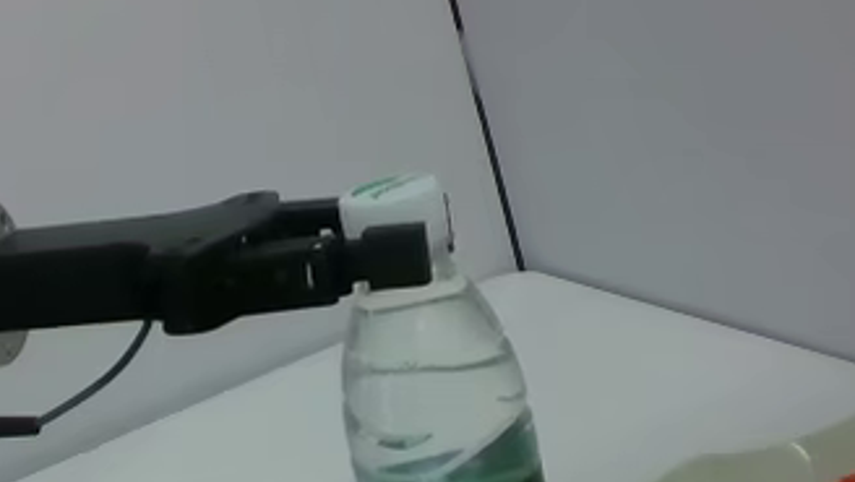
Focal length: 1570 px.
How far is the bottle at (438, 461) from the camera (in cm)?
50.0
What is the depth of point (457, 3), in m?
0.933
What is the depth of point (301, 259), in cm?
47.0
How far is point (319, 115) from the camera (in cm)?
91.9
